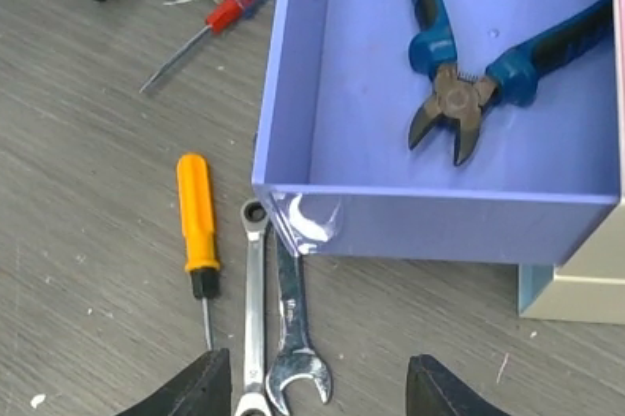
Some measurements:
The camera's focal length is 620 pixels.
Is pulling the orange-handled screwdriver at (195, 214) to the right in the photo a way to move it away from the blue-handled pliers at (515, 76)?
No.
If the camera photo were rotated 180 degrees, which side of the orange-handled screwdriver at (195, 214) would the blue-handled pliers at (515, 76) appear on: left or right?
Left.
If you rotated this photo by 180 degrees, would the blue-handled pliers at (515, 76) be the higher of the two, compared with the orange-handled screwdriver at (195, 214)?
No.
